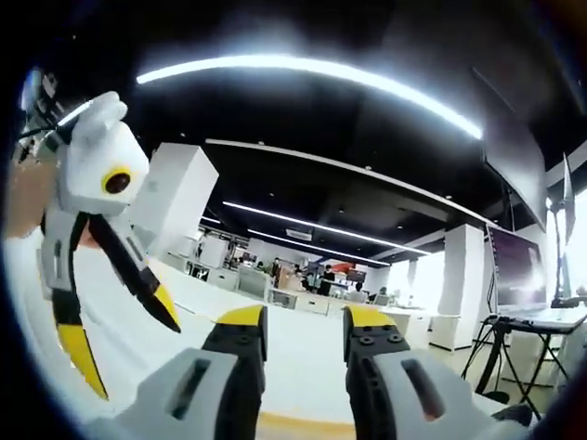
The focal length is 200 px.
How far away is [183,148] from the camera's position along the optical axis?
9.552 feet

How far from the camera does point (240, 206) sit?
15.812 ft

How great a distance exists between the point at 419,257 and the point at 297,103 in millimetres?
4980

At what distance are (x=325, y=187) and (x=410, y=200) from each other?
1.551m

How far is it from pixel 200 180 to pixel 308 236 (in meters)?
2.761

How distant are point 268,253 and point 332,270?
5.352 feet

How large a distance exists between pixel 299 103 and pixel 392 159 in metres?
1.440

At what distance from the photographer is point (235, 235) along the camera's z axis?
15.821 ft

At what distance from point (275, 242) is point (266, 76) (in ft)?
12.605

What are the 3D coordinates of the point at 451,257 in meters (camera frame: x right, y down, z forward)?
(3.207, 0.765, 2.979)

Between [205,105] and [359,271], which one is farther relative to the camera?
[359,271]

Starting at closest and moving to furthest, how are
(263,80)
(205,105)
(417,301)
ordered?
(263,80) < (205,105) < (417,301)

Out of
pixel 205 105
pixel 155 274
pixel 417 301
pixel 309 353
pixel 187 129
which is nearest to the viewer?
pixel 309 353

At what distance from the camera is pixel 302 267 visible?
4707mm

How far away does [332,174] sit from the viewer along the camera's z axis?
300.0cm

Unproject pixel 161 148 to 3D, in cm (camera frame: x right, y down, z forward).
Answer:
(-255.7, -135.8, 295.4)

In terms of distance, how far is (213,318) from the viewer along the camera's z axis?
457 mm

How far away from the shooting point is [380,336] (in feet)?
0.218

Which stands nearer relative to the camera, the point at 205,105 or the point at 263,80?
the point at 263,80

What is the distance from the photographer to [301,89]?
179.8 cm

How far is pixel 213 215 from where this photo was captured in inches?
191.77

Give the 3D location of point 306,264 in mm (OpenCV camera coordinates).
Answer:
(304, 1084, 4734)

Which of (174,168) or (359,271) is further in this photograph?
(359,271)
